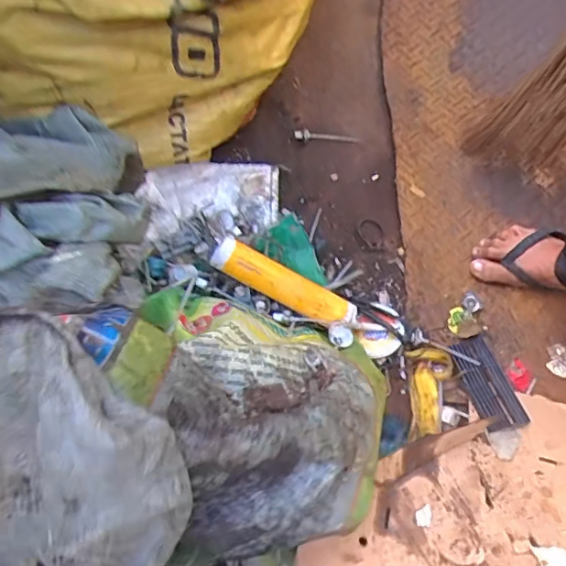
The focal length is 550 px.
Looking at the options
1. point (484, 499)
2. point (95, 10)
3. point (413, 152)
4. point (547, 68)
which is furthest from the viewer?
point (413, 152)

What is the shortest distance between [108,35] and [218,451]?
497 millimetres

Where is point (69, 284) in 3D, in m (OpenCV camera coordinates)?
(-0.218, 0.001, 0.557)

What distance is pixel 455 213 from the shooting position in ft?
3.014

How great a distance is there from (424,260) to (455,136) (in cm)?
24.8

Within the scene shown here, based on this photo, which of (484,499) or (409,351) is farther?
(409,351)

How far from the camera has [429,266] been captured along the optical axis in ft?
2.917

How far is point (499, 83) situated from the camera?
3.276 ft

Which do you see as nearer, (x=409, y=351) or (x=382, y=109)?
(x=409, y=351)

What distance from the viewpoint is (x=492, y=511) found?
0.683m

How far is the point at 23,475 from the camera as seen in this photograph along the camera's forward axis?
41.1cm

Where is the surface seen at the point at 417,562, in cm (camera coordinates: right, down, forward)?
(15.5, 32.3, 63.1)

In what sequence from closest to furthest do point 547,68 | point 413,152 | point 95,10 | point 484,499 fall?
point 95,10, point 484,499, point 547,68, point 413,152

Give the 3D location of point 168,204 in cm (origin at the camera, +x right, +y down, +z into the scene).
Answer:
(-17.9, -12.3, 86.0)

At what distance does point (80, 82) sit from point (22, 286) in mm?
276

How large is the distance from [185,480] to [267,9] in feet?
2.134

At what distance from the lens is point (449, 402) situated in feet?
2.652

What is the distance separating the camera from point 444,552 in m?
0.642

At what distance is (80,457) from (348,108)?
81.4 centimetres

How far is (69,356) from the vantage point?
39.9cm

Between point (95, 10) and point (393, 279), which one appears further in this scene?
point (393, 279)

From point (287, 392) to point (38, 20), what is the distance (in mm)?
493

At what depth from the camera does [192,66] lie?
751mm
